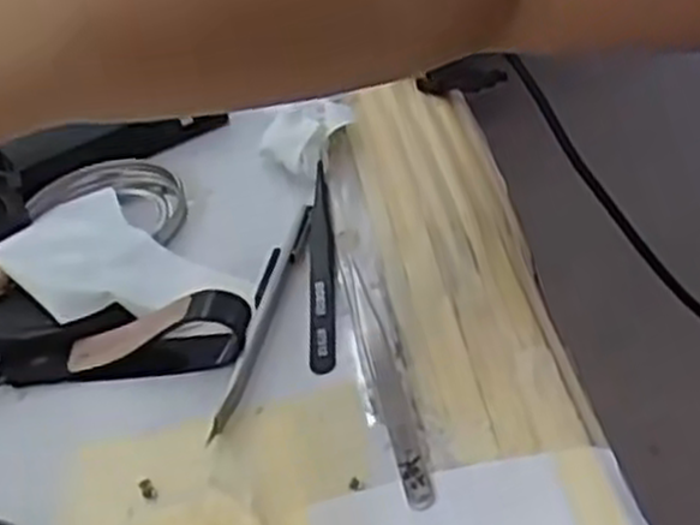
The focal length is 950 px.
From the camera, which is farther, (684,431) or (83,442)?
(684,431)

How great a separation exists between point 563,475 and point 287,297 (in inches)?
5.66

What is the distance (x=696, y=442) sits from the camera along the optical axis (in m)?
1.233

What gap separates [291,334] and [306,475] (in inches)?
2.70

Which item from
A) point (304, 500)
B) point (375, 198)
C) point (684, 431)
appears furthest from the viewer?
point (684, 431)

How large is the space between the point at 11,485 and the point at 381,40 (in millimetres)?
209

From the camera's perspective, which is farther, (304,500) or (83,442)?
(83,442)

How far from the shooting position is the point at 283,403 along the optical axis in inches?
14.64

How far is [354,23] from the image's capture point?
0.311 metres

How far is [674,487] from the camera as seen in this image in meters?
1.217

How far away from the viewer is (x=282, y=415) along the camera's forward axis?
0.368 meters

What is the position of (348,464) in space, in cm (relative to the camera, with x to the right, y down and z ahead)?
(0.0, 7.3, 34.6)

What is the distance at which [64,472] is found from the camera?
0.369m

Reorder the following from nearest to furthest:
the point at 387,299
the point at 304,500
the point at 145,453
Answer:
the point at 304,500, the point at 145,453, the point at 387,299

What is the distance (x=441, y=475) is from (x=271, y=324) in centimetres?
10.1

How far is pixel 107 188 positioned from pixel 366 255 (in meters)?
0.144

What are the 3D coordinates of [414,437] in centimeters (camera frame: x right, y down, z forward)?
(2.4, 6.4, 34.7)

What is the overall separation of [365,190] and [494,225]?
7.2cm

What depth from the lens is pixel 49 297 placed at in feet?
1.353

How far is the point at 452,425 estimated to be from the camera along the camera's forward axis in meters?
0.350

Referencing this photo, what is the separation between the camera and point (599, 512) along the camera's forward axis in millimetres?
309

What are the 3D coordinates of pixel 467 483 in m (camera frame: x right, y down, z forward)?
(0.041, 0.077, 0.329)

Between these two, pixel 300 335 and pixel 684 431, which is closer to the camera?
pixel 300 335
